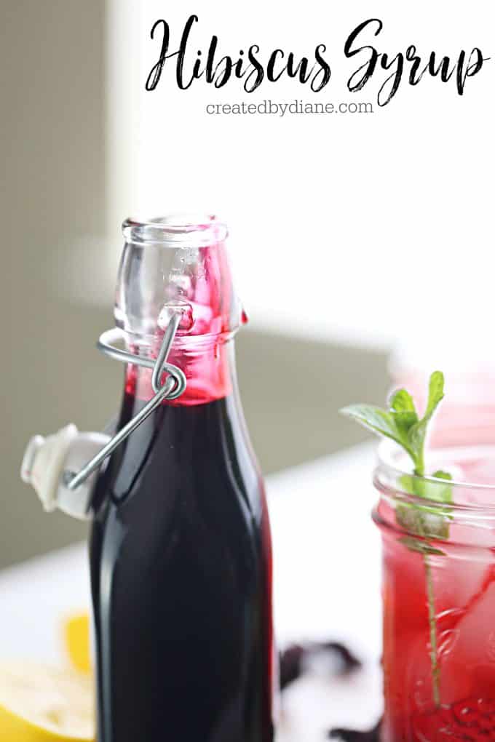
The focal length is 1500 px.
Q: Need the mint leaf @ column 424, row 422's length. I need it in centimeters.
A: 3cm
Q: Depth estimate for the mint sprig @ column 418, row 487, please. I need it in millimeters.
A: 477mm
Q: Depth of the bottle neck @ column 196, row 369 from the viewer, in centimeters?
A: 48cm
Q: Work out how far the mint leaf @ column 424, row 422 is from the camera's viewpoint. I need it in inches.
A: 19in
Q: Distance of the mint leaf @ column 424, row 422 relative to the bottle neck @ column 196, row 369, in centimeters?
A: 7cm
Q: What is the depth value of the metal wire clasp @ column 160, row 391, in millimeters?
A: 458mm
